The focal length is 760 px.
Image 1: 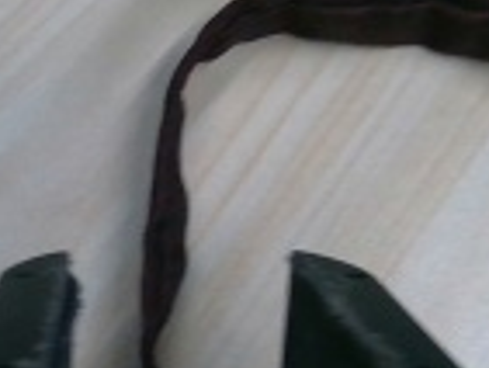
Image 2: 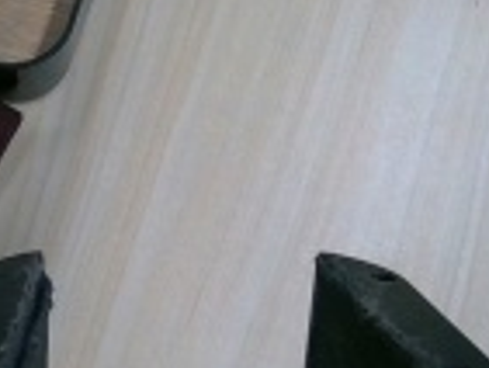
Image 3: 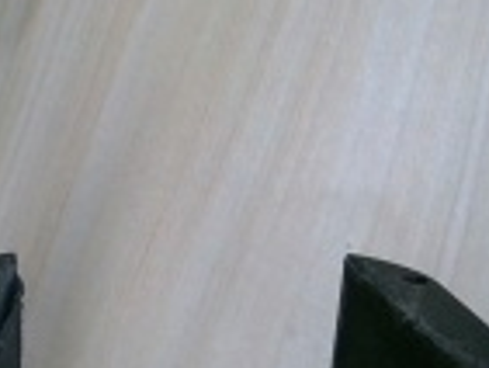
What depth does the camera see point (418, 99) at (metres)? 0.234 m
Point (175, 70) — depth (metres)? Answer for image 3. 0.216 m
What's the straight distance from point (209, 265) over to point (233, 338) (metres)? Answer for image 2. 0.024 m
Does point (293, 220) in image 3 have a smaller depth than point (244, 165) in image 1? no
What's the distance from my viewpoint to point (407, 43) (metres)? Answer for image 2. 0.279 m
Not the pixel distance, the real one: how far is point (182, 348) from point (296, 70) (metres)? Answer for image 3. 0.086 m
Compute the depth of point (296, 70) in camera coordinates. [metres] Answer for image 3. 0.226 m
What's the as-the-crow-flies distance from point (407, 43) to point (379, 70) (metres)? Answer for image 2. 0.015 m
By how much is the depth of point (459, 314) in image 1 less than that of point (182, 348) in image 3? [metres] 0.058 m
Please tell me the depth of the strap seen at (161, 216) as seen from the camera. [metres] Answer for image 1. 0.133 m
